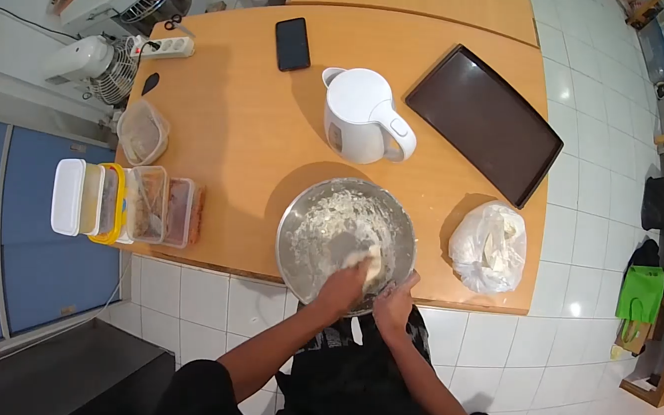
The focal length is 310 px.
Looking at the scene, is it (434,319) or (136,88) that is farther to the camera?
(434,319)

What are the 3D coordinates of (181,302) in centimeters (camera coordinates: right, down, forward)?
(-81.9, 50.1, 145.9)

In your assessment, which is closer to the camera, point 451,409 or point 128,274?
point 451,409

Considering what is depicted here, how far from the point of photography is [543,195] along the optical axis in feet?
2.01

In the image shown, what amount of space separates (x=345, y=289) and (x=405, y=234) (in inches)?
6.39

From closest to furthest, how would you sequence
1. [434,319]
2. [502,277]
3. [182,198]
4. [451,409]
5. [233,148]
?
1. [451,409]
2. [502,277]
3. [182,198]
4. [233,148]
5. [434,319]

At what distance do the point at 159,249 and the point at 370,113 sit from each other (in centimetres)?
61.7

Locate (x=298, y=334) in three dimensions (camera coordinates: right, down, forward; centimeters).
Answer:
(-5.4, 20.3, 46.2)

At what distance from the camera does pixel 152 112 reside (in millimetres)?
684

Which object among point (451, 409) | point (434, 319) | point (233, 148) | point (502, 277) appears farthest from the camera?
point (434, 319)

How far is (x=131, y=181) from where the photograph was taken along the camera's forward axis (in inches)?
23.64

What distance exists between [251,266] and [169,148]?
0.39m

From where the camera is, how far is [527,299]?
2.057ft

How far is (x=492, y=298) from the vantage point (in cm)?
62.8

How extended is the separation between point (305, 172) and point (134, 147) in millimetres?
460

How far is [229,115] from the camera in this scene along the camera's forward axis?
707mm

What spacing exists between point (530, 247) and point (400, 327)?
394 mm

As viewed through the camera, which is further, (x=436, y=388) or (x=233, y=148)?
(x=233, y=148)

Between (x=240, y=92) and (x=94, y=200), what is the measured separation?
16.90 inches

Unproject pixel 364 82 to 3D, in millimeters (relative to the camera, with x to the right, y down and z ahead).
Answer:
(52, -205, 471)

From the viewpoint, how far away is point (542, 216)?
613mm

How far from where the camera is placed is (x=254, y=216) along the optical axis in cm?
69.3

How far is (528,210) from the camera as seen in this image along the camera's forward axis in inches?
24.13
